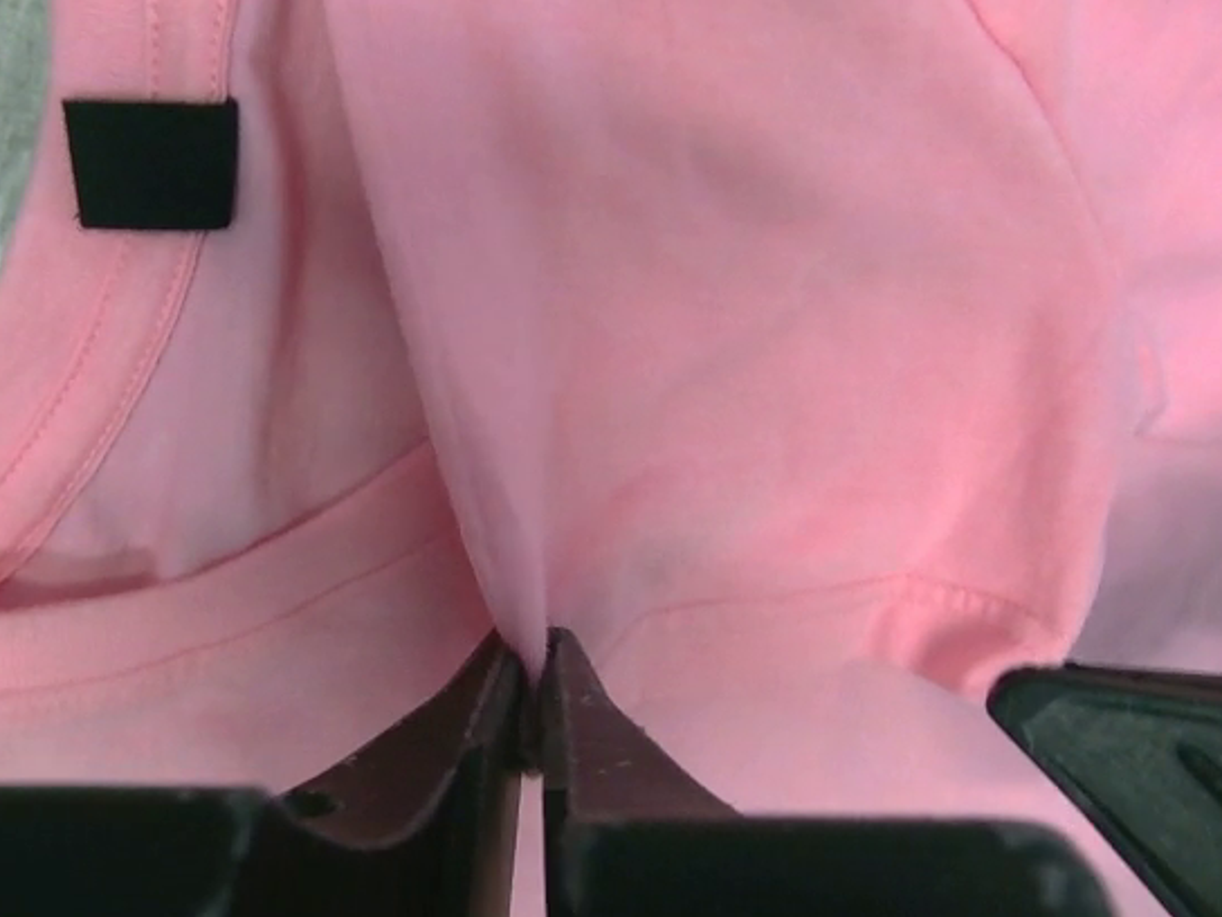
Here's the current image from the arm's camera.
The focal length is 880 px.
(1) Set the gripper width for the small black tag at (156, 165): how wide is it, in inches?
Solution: roughly 0.8 inches
